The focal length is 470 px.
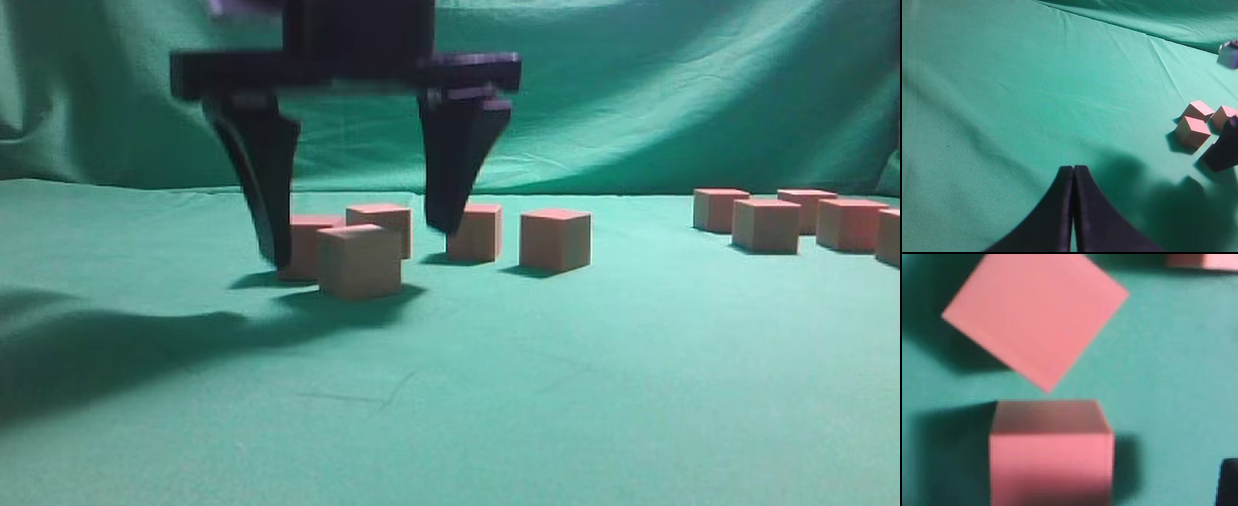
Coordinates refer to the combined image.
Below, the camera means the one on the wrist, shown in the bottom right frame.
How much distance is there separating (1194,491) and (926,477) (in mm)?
85

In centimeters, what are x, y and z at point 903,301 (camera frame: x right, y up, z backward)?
(-4.7, 2.2, -13.1)

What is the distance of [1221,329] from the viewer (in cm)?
14.1

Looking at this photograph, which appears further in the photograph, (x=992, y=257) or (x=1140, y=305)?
(x=1140, y=305)

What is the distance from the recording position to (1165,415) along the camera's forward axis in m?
0.147

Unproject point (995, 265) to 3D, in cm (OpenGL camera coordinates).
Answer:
(-1.6, 2.5, -10.1)

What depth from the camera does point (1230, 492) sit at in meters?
0.107

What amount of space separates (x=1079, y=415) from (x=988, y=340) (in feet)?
0.117

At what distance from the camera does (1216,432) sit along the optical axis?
0.491ft

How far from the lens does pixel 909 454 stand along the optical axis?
14.3cm

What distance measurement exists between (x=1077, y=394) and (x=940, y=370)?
0.041 m

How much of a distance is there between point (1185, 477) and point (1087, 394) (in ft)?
0.139

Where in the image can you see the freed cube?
(1036, 297)

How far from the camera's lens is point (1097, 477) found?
0.116m

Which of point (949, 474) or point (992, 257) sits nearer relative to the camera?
point (992, 257)

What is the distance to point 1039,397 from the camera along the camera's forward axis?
142 millimetres

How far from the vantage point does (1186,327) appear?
0.140 m

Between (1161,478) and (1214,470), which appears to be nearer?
(1214,470)
